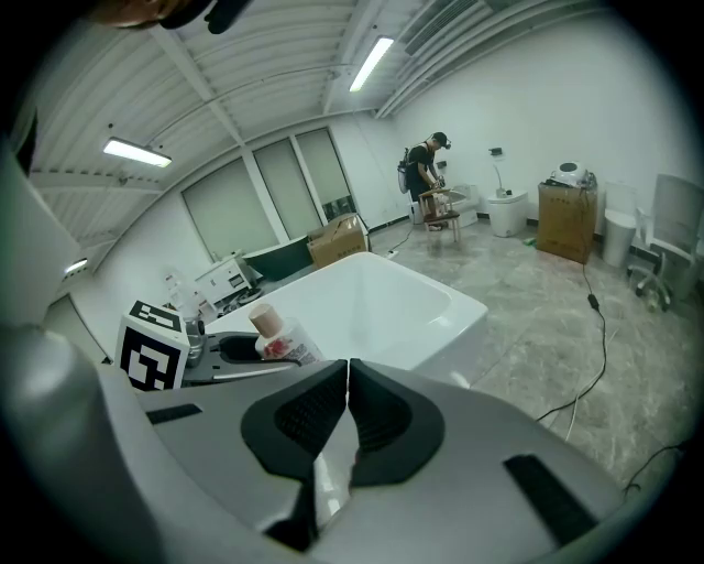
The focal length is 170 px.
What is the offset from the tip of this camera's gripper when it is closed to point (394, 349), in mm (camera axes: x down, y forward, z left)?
(94, 220, -95)

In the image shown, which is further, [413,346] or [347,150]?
[347,150]

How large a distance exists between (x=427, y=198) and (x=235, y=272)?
11.105 feet

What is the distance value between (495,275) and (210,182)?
477.1 centimetres

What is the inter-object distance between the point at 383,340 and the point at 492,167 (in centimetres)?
296.8

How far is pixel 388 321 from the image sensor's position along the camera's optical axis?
0.713 metres

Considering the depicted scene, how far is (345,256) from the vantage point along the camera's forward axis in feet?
7.631

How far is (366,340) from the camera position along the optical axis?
0.888m

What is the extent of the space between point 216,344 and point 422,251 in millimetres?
2208

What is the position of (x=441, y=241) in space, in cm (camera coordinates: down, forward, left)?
(-51.7, 210.3, -122.9)

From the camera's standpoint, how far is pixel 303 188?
3.163 m

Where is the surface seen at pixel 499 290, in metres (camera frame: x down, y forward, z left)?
(0.083, 1.025, -1.125)

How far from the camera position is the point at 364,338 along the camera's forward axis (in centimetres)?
90.4

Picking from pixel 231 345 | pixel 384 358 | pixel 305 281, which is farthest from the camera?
pixel 305 281

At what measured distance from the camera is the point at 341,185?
336.0 centimetres

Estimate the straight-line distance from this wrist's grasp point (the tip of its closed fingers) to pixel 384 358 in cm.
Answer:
24.5

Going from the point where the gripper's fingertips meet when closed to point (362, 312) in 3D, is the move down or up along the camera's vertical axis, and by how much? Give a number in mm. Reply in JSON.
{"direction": "down", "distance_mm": 137}

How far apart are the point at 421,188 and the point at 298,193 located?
2.398 m

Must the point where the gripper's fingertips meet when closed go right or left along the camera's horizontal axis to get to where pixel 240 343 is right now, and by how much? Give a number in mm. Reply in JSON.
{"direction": "left", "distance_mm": 153}

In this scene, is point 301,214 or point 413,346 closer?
point 413,346

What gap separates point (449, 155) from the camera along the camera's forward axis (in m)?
2.352

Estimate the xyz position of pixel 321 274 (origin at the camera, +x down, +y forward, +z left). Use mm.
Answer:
(-26, 925, 172)

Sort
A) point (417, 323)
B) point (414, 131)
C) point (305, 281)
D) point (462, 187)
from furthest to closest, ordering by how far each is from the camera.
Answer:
point (414, 131), point (462, 187), point (305, 281), point (417, 323)

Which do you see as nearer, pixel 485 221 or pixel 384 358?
pixel 384 358

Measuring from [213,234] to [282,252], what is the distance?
1.774 m

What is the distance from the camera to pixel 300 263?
3.077 meters

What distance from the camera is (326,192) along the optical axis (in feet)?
10.914
